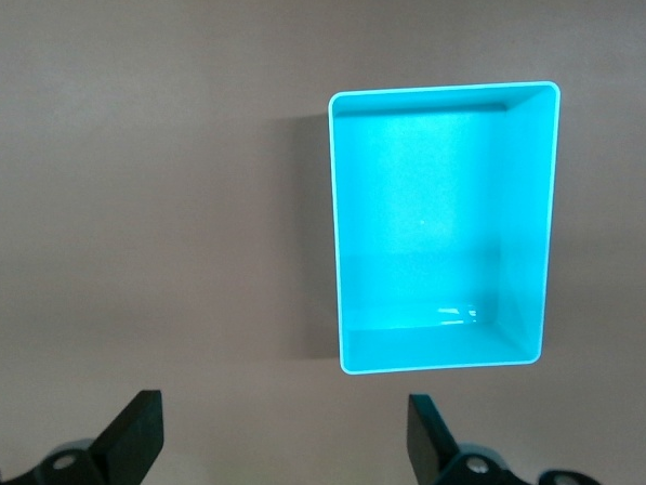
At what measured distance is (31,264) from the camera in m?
0.563

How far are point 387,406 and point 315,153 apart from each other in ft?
1.260

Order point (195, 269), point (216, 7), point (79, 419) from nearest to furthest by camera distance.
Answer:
point (216, 7) < point (195, 269) < point (79, 419)

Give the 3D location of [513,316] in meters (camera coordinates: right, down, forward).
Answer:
(0.247, 0.096, 0.544)

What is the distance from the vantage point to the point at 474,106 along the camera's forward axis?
1.753ft

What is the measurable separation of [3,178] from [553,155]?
0.669 metres

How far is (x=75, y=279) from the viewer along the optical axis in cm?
57.0

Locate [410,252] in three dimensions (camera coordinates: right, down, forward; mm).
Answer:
(119, 14, 572)

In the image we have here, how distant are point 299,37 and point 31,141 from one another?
367 mm

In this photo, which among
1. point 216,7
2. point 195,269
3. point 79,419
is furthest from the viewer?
point 79,419

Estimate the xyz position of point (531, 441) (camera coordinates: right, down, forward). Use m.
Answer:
(0.322, 0.306, 0.640)

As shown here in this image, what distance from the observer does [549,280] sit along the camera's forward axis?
1.924ft

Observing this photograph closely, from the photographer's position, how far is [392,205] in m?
0.558

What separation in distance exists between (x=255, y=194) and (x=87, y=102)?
9.46 inches

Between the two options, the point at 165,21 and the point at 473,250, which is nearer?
the point at 165,21

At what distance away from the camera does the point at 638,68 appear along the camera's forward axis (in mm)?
531

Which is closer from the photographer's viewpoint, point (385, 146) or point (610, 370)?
point (385, 146)

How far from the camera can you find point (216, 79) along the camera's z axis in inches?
20.52

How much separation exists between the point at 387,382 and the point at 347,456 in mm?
138

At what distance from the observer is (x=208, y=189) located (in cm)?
54.9

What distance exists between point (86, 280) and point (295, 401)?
0.344m

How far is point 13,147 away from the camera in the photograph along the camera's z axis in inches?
20.91
